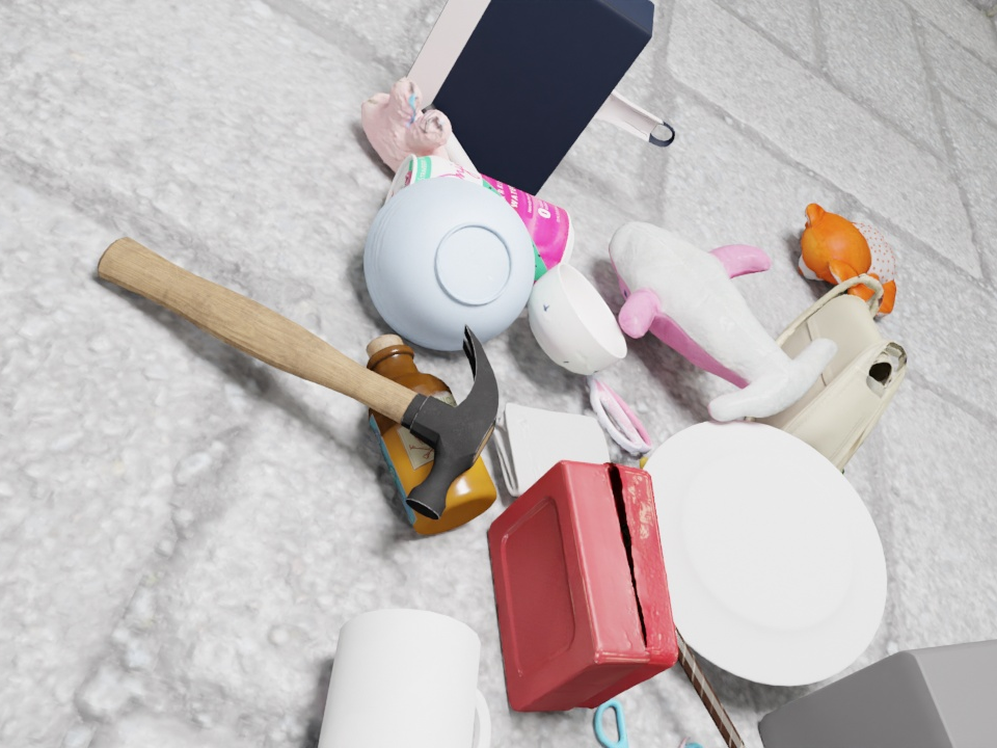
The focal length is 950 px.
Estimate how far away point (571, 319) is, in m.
0.841
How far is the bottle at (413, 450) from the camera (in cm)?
73.7
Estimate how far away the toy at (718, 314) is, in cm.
95.8
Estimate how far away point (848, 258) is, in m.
1.220
